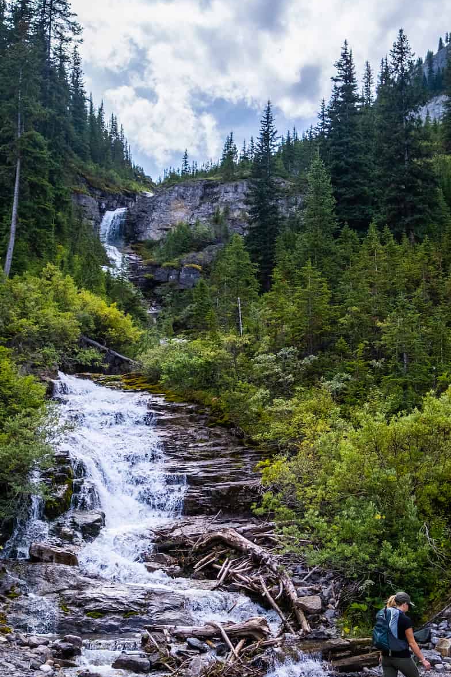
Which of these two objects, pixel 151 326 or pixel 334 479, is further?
pixel 151 326

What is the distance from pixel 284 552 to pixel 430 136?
5376 centimetres

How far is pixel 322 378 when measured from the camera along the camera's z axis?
98.9 ft

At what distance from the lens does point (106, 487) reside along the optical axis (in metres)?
21.8

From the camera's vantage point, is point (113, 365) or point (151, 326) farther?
point (151, 326)

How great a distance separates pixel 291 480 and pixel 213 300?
2676 cm

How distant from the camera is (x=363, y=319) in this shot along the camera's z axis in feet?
107

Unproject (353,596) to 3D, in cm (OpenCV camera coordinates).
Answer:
(328, 662, 1430)

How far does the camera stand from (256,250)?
50.2 metres

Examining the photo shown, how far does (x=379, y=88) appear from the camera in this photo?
58.3 meters

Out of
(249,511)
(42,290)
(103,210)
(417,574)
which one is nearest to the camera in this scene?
(417,574)

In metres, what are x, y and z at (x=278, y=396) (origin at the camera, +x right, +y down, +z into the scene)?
(2.77, 3.03, 29.63)

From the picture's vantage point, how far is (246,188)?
256 ft

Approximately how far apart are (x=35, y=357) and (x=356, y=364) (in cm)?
1691

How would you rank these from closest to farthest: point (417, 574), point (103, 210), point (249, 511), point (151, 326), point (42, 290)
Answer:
point (417, 574) < point (249, 511) < point (42, 290) < point (151, 326) < point (103, 210)

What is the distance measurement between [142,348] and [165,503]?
73.2 feet

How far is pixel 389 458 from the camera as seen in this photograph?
612 inches

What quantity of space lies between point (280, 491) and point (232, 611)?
5.61m

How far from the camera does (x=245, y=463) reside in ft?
78.6

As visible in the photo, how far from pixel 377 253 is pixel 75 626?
29.3m

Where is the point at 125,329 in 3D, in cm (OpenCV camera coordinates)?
(-705, -56, 4325)

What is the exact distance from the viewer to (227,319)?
42457mm

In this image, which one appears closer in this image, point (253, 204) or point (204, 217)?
point (253, 204)
